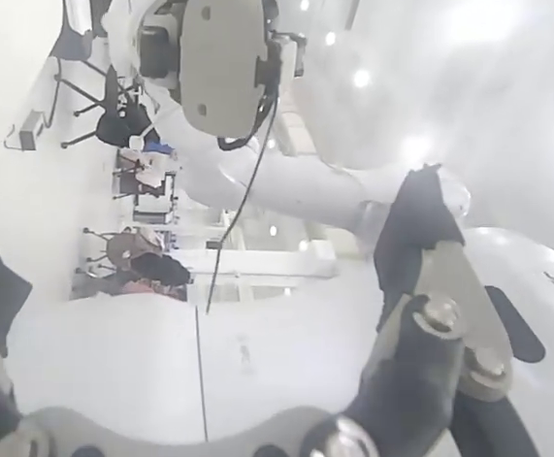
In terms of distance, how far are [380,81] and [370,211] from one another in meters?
5.224

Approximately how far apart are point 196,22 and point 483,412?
154 millimetres

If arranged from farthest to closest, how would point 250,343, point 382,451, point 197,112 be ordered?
point 250,343 → point 197,112 → point 382,451

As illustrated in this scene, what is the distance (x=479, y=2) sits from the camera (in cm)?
440.5

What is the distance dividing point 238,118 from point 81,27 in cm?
249.1

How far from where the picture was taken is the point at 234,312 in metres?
0.444

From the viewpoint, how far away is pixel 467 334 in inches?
3.54

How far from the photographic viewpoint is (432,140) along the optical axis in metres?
5.016

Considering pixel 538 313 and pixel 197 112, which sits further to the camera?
pixel 538 313

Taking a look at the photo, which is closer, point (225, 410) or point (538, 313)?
point (225, 410)

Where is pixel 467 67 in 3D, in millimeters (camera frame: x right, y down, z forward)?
(1836, -1680, 4611)

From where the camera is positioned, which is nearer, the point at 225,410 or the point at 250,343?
the point at 225,410

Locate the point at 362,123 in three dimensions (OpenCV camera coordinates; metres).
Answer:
(1.013, -1.400, 5.683)

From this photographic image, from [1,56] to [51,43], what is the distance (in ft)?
0.675

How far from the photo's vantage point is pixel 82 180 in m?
3.753

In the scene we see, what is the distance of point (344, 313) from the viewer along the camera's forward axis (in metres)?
0.449

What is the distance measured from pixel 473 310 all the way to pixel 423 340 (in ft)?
0.061

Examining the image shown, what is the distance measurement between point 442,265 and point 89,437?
0.072 meters

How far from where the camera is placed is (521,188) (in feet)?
14.702

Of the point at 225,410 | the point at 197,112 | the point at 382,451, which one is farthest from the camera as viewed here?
the point at 225,410

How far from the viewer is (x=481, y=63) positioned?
450.1cm

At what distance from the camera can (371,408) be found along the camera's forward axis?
0.074m

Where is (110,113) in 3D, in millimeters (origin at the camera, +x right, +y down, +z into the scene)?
(-1460, -1013, 3423)
